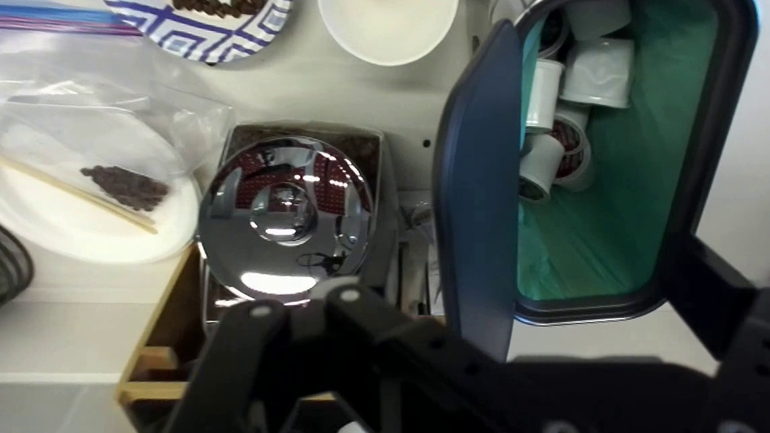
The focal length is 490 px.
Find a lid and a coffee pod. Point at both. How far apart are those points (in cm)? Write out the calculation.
Lid: pixel (285, 205), depth ~ 36.1 cm
Coffee pod: pixel (543, 148), depth ~ 40.3 cm
Gap in the image plane ~ 20.3 cm
Depth gap = 40.3 - 36.1 = 4.2 cm
Distance = sqrt(gap in the image plane**2 + depth gap**2) = sqrt(20.3**2 + 4.2**2) = 20.7 cm
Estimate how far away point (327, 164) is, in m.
0.376
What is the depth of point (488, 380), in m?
0.081
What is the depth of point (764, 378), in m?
0.082
